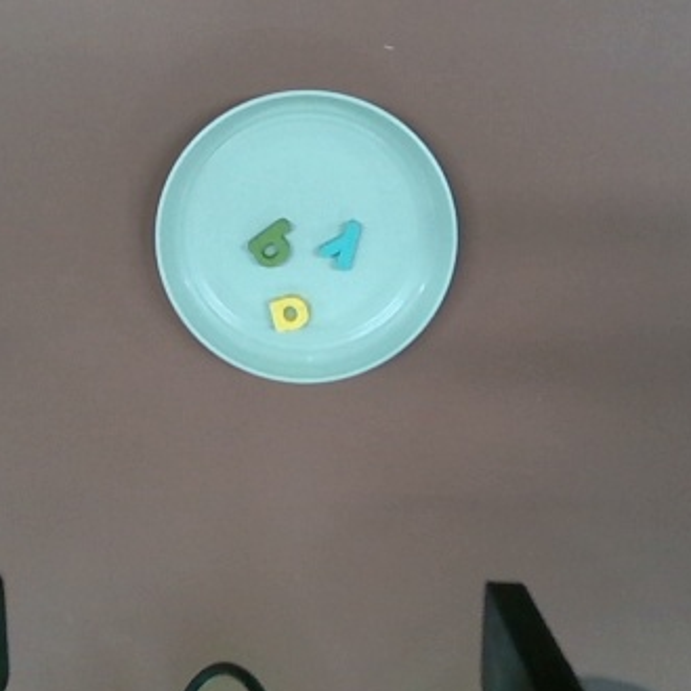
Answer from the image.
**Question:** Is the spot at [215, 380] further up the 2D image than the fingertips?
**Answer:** yes

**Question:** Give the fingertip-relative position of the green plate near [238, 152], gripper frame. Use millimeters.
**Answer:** left 30 millimetres, then up 115 millimetres, then forward 385 millimetres

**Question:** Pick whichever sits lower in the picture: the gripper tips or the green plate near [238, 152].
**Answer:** the gripper tips

